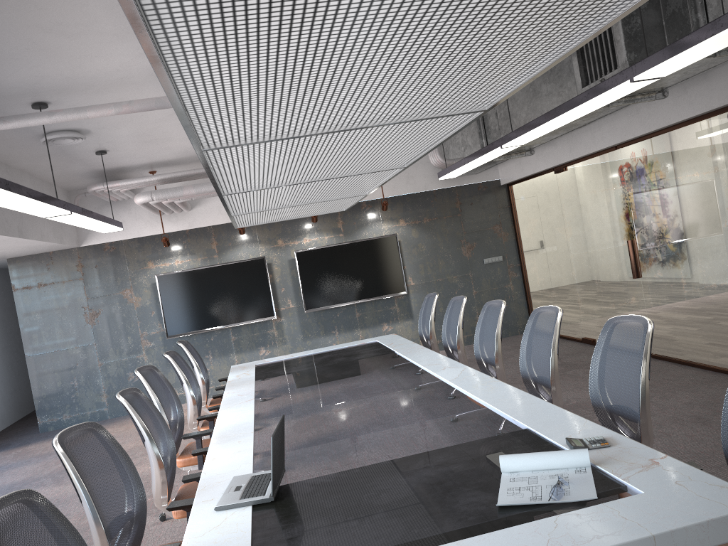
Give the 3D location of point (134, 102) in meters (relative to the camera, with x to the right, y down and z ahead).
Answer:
(-1.76, -1.31, 4.84)

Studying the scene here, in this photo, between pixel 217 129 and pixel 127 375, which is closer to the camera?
pixel 217 129

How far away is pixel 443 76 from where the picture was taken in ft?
7.49

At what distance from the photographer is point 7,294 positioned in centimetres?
1096

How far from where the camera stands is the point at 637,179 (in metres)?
6.87

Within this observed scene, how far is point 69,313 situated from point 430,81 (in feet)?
27.0

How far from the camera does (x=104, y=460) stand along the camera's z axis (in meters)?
2.96

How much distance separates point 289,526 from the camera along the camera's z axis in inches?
95.5

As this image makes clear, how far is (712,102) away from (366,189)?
309cm

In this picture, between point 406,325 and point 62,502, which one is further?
point 406,325

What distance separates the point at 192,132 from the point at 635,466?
2112 millimetres

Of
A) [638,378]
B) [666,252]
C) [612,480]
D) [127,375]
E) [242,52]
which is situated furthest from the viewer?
[127,375]

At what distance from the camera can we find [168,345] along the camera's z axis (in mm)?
9329

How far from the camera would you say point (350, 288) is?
380 inches

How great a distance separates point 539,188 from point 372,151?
237 inches

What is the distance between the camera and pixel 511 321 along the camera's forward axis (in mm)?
10225

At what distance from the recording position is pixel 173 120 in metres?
6.22

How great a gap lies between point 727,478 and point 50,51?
499 centimetres

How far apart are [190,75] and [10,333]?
35.1ft

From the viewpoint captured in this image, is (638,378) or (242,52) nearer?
(242,52)

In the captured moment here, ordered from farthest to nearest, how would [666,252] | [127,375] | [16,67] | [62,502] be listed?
[127,375]
[666,252]
[62,502]
[16,67]

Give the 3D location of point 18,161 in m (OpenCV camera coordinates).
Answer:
(-3.72, -1.20, 6.79)

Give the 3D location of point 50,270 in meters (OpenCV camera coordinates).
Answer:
(-4.51, -0.04, 9.06)
